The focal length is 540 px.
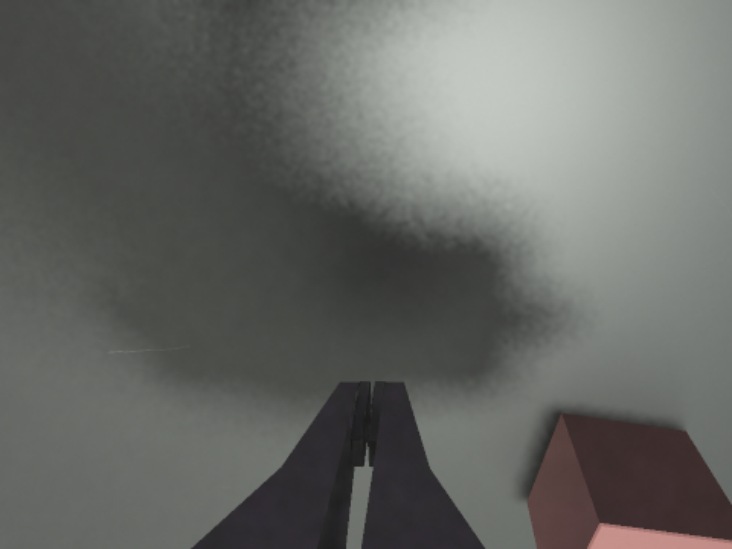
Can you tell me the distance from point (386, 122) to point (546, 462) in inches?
3.90

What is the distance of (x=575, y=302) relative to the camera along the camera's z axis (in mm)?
123

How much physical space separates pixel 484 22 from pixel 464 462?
0.366ft

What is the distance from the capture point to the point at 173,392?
0.15 metres

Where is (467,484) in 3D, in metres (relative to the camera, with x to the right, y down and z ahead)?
(0.029, 0.060, 0.153)

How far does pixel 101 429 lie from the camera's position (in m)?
0.15

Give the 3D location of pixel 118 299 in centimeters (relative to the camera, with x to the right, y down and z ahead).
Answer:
(-5.9, 0.6, 13.4)

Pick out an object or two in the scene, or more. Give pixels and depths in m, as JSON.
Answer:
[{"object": "block", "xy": [629, 491], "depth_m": 0.117}]

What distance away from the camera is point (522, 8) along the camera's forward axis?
9.7 centimetres

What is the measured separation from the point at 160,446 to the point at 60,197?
0.238 feet

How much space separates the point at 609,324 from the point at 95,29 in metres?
0.12

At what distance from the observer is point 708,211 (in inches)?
4.35

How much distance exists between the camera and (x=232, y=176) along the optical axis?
0.12m

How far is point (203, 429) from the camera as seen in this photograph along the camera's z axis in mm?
151

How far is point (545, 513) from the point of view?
139 millimetres
